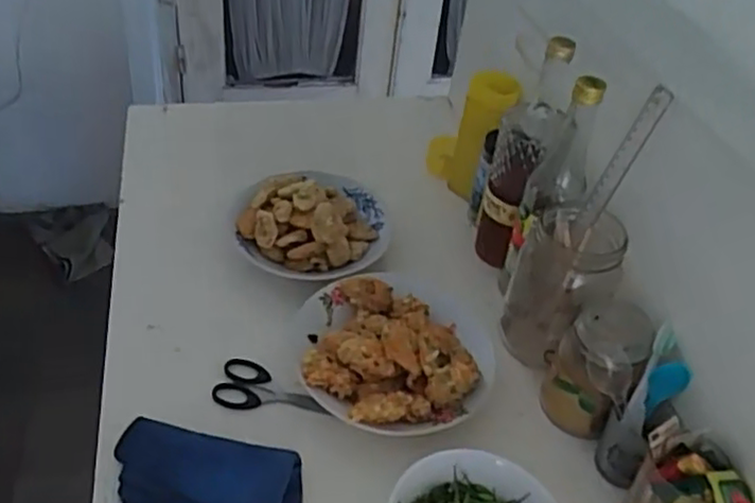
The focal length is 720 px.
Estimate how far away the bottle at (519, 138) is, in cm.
81.0
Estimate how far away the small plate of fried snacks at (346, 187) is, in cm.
87.0
